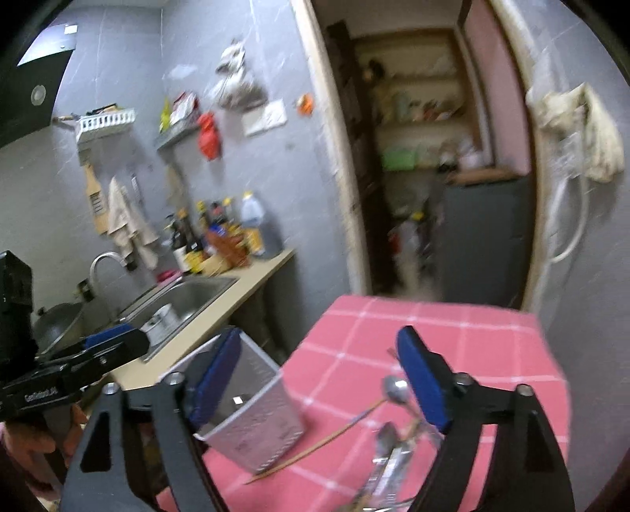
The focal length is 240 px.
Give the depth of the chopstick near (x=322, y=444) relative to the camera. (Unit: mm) It's 260 mm away.
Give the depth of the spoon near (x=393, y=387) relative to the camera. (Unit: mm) It's 314 mm away.
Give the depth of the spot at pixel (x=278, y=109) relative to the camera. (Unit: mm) It's 689 mm away.
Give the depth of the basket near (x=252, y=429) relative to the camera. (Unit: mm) It's 208 mm away.
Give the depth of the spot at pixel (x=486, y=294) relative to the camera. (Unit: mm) It's 1065 mm away.
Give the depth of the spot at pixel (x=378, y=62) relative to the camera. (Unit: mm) It's 1389 mm away.
